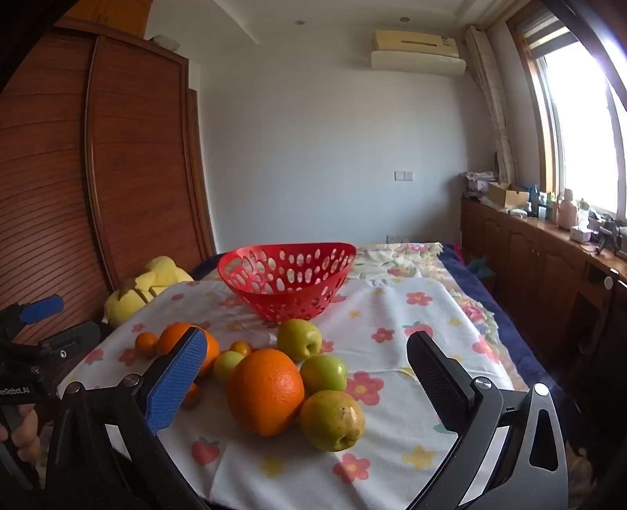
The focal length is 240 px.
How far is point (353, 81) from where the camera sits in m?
1.685

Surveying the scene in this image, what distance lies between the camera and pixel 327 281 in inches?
12.99

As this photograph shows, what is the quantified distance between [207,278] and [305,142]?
58.57 inches

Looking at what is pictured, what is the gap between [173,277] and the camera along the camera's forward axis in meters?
0.780

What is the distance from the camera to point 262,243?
241.9cm

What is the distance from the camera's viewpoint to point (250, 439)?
19.4 cm

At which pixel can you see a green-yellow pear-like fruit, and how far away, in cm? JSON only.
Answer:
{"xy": [332, 421], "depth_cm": 16.6}

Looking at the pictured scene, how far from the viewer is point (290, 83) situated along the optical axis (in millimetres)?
1784

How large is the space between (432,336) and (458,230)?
212.4cm

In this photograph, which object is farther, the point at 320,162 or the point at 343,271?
the point at 320,162

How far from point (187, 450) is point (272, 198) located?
2211mm

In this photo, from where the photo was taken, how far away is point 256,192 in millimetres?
2238

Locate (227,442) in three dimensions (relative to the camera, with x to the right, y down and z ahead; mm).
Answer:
(-83, 190, 189)

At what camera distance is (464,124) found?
1607mm

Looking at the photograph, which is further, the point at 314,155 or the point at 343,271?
the point at 314,155

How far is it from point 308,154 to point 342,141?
1.081 feet

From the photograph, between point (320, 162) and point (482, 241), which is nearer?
point (482, 241)

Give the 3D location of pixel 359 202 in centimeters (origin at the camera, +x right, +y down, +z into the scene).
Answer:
(47.3, -51.5, 209.6)
